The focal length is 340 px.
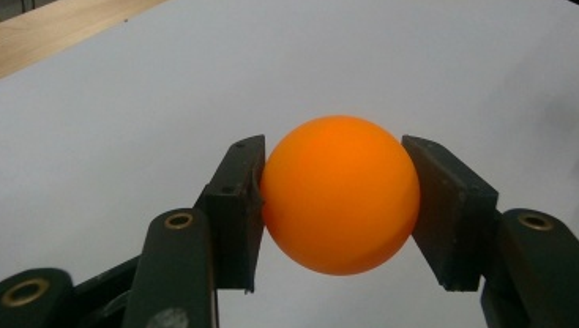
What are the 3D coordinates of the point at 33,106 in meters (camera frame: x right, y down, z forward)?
(-0.203, -0.046, 0.275)

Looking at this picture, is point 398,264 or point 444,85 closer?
point 398,264

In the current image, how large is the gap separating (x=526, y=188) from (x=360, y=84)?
0.157m

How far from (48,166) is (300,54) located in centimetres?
22.3

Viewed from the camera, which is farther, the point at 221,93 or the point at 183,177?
the point at 221,93

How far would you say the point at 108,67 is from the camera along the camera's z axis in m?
0.300

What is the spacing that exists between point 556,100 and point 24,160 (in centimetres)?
44.8

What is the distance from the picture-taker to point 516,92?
312mm

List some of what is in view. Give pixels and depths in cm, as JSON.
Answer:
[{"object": "orange ball", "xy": [341, 193], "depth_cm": 8.1}]

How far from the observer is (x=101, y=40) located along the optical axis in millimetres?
318

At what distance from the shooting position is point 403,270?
8.68 inches

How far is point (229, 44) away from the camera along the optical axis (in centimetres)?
32.2

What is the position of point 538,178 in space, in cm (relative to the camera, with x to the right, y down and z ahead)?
(19.7, 1.2, 26.4)

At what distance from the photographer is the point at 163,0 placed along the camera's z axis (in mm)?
390

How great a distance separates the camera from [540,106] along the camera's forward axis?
305 mm

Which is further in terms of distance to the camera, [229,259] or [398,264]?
[398,264]

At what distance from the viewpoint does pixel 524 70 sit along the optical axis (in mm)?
328

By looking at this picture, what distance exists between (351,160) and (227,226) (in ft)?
0.108
